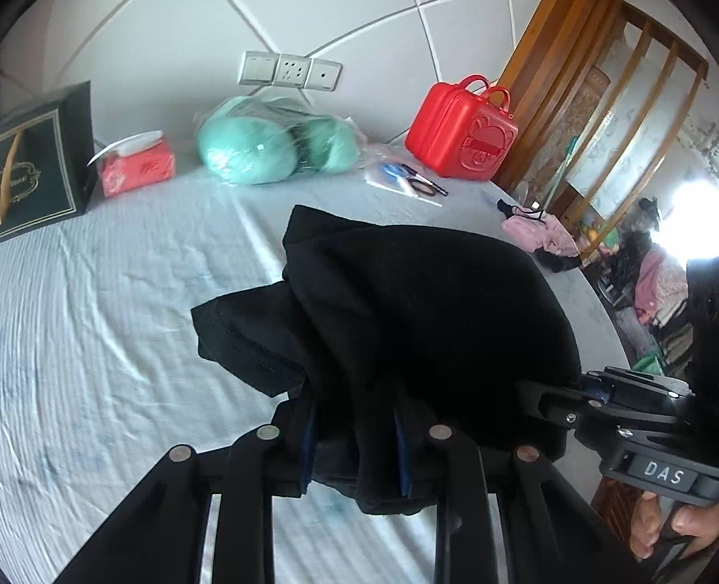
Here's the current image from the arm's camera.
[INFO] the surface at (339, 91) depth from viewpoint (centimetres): 63
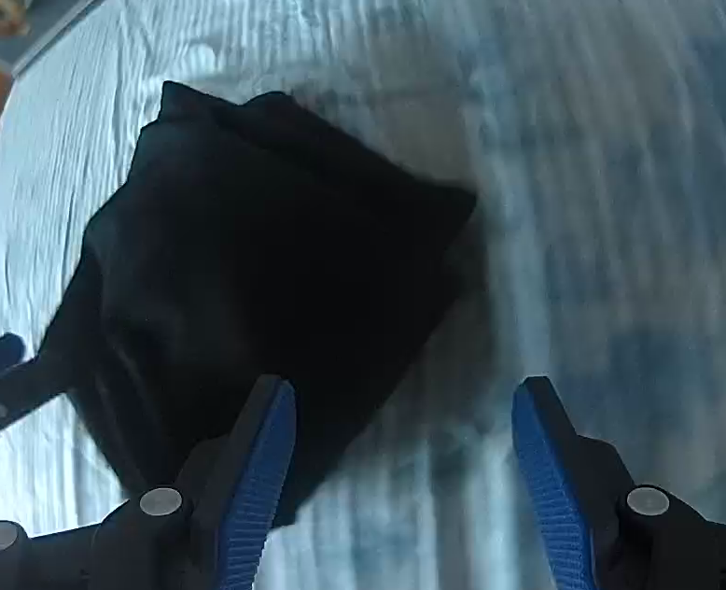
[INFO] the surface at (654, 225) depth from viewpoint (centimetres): 14
